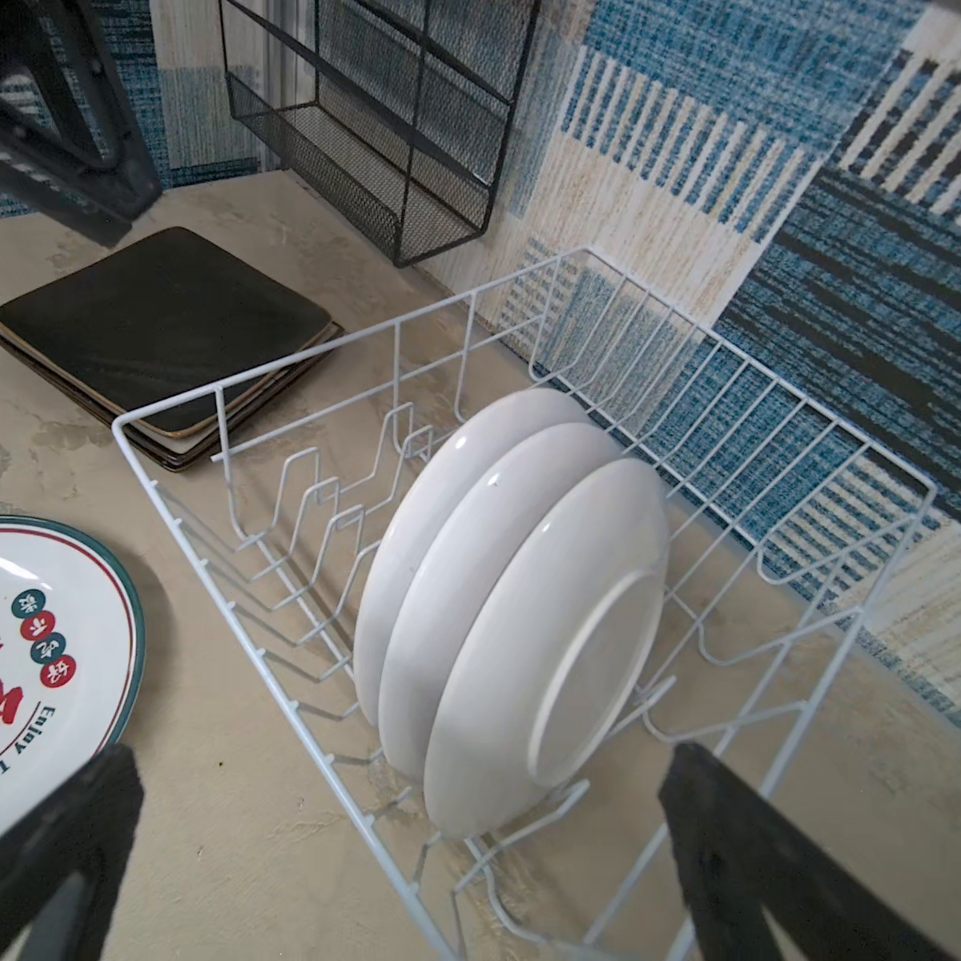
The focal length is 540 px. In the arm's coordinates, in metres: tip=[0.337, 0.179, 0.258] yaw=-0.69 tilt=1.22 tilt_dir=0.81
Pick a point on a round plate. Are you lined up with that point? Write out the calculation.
Round plate: at (500, 512)
Going straight down, the gripper lands at: (309, 928)
Gap right in the image ≈ 0.053 m
Gap up in the image ≈ 0.113 m
Image right, in the arm's axes = (cos(yaw), sin(yaw)) = (cos(-0.69), sin(-0.69)) = (0.771, -0.637)
Image up, in the arm's axes = (-sin(yaw), cos(yaw)) = (0.637, 0.771)
Move = gap right * image right + gap up * image up = 0.053 * (0.771, -0.637) + 0.113 * (0.637, 0.771) = (0.113, 0.053) m
New position = tip + move = (0.337, 0.179) + (0.113, 0.053) = (0.450, 0.232) m
Distance to move = sqrt(0.113^2 + 0.053^2) = 0.125 m
Lined up (within 0.02 m)? 0.125 >= 0.02, so no
